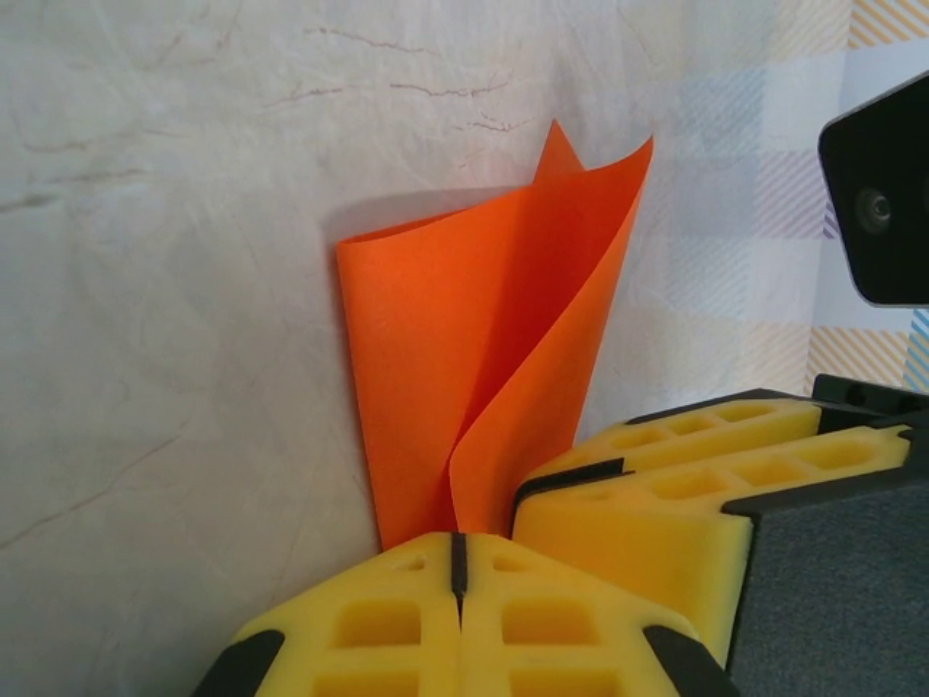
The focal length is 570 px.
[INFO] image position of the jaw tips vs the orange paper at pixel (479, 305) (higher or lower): lower
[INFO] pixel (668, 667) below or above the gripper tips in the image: below
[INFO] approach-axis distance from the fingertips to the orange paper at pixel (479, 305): 1.9 cm
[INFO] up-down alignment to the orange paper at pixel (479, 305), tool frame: up by 3.8 cm
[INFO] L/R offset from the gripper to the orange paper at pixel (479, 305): right by 0.3 cm
